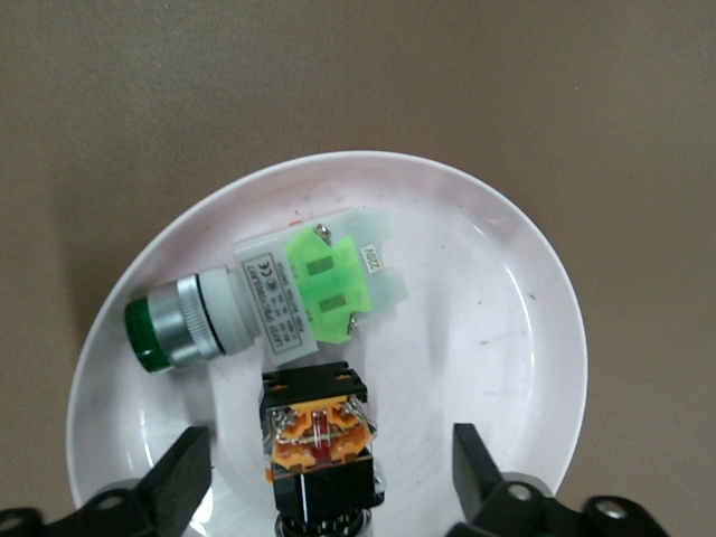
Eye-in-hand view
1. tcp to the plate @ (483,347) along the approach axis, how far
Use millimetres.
17
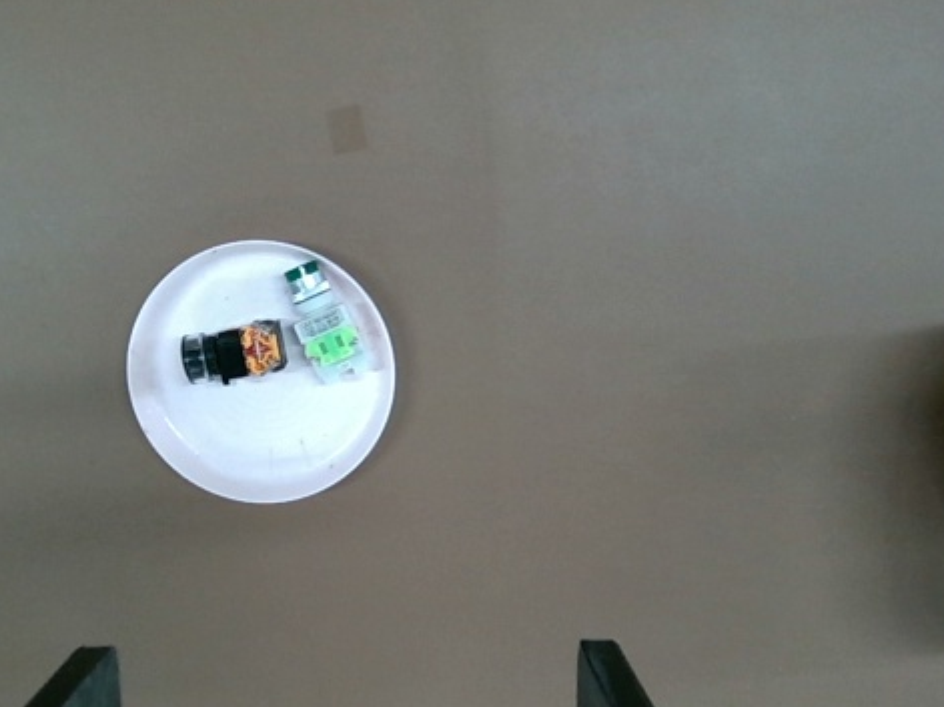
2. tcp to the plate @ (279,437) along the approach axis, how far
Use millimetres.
396
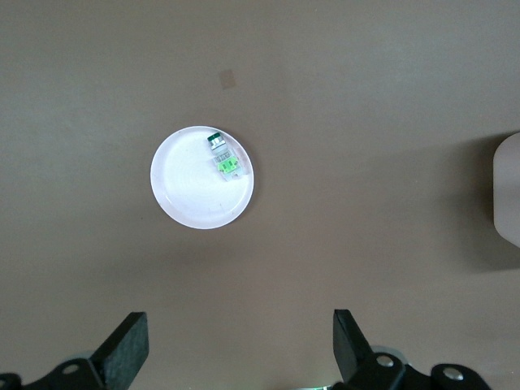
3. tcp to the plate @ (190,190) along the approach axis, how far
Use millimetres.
420
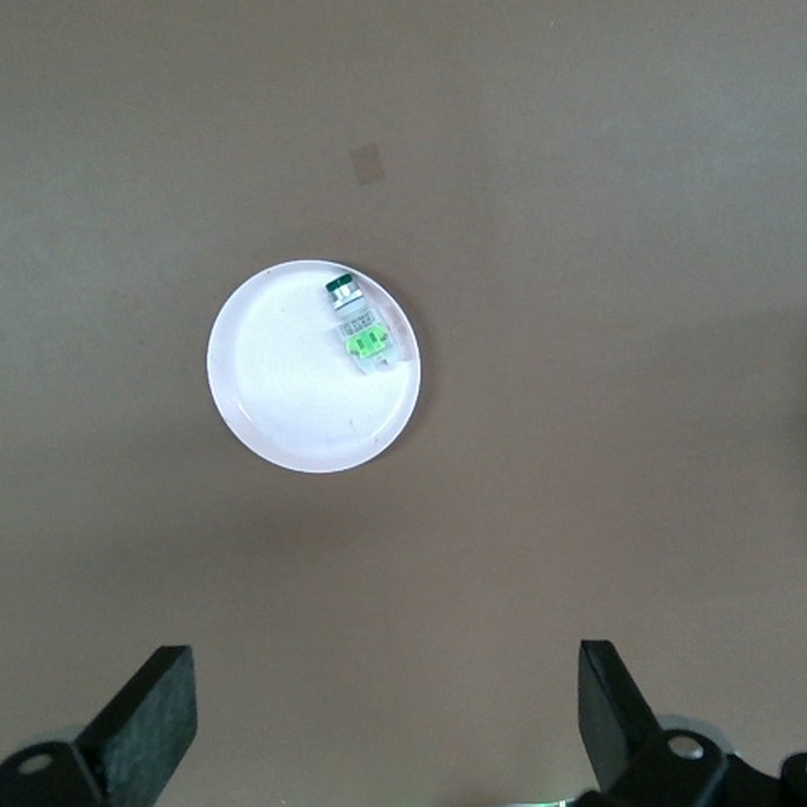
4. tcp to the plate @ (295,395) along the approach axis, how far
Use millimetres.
423
